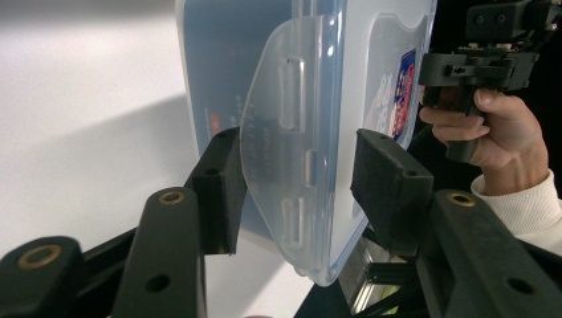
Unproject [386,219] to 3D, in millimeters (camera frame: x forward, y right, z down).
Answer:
(85, 31, 18)

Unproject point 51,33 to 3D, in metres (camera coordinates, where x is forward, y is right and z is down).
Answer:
(0.140, -0.113, -0.062)

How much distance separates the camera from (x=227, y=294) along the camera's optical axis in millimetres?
174

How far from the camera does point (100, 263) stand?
2.58 inches

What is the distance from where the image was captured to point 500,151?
31.1cm

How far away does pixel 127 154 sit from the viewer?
15.3 centimetres

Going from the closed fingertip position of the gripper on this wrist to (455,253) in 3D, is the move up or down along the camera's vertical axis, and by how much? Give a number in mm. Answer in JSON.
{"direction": "down", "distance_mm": 24}

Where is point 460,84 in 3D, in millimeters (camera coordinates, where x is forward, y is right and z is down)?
(238, 149, -63)

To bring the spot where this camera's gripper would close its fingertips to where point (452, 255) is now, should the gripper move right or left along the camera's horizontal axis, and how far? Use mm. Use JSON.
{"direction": "right", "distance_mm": 31}

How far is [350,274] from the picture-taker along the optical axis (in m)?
1.425

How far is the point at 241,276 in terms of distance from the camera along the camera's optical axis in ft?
0.608

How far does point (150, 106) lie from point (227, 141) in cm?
9.4

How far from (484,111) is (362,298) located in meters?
1.429

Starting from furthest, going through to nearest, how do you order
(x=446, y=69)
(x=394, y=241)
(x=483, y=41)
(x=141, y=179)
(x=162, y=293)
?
1. (x=483, y=41)
2. (x=446, y=69)
3. (x=141, y=179)
4. (x=394, y=241)
5. (x=162, y=293)

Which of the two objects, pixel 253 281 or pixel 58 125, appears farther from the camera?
pixel 253 281

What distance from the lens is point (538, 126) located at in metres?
0.296

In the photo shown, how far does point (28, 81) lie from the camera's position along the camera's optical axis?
0.424 ft

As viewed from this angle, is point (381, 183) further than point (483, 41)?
No

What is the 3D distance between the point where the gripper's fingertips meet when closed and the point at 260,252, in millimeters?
118

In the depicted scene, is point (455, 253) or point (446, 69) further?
point (446, 69)

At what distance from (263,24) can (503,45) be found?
0.883 ft

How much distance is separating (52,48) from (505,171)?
16.67 inches

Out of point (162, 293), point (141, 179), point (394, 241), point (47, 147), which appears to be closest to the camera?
point (162, 293)

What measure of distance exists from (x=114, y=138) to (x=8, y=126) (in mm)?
41

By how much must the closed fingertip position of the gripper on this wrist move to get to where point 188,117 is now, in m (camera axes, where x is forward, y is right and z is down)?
(0.078, -0.064, -0.022)

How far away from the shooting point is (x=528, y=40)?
26.0 centimetres

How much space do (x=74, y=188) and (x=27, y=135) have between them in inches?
1.16
